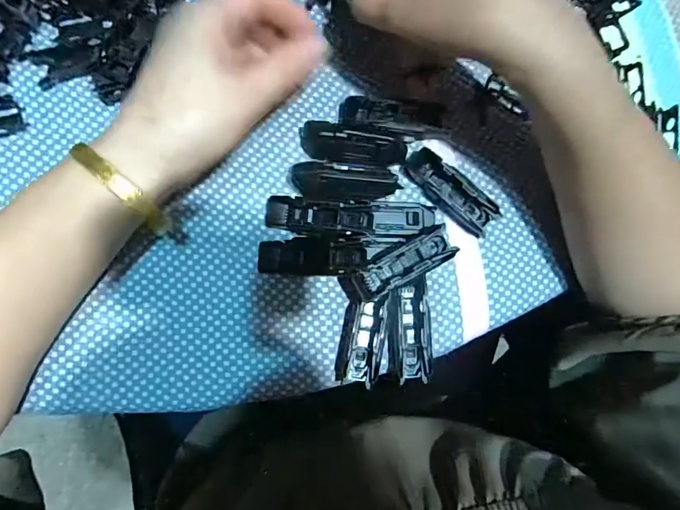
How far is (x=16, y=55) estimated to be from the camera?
262 mm

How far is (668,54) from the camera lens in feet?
1.071

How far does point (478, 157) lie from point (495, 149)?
0.54 inches

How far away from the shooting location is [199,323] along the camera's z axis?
26.3 cm

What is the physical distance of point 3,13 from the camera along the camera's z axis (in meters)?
0.249

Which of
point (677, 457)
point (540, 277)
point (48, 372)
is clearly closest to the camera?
point (677, 457)

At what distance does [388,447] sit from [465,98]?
236 millimetres

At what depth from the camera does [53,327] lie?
22.6 cm

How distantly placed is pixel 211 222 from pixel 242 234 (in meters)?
0.020

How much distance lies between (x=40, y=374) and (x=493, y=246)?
11.16 inches

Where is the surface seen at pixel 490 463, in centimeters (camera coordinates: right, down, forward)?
(8.6, 11.9, 25.2)

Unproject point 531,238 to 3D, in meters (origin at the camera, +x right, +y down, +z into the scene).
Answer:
(0.128, -0.011, 0.296)

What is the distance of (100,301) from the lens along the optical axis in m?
0.256

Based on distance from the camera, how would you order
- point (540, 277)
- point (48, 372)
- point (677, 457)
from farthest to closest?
point (540, 277)
point (48, 372)
point (677, 457)

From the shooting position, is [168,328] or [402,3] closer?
[402,3]

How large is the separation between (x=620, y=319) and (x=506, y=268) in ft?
0.238

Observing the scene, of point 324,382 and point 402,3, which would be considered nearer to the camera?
point 402,3

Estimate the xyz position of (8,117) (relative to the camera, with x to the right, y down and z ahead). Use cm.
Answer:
(-19.6, -8.2, 26.2)

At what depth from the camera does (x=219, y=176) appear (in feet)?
0.892

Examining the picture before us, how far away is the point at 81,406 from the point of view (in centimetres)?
25.2

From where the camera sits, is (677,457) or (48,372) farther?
(48,372)

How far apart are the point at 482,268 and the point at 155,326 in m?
0.207

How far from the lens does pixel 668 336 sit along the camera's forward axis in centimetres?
23.9
